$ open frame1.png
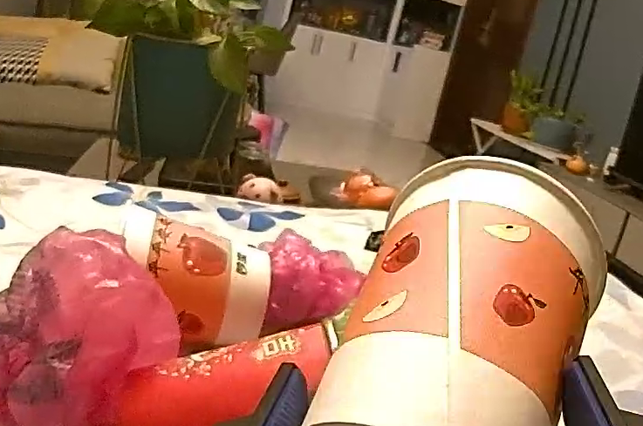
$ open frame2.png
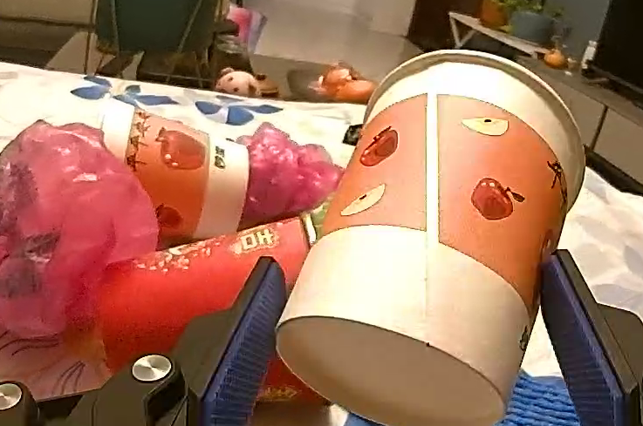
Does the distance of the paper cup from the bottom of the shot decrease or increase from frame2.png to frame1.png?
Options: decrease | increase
decrease

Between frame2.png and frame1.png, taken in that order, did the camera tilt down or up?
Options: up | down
up

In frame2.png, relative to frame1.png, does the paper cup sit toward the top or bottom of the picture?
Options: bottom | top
top

